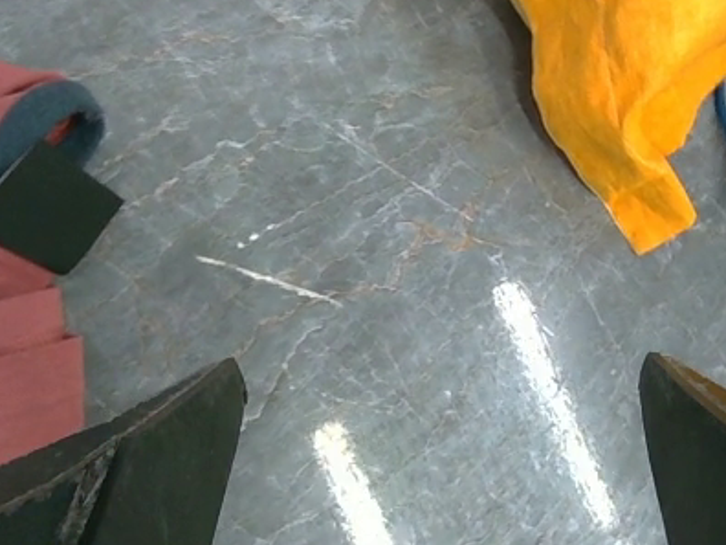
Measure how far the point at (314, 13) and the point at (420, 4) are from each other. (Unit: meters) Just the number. 0.065
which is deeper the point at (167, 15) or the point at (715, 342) point at (715, 342)
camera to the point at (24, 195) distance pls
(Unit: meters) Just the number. 0.278
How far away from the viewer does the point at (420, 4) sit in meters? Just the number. 0.402
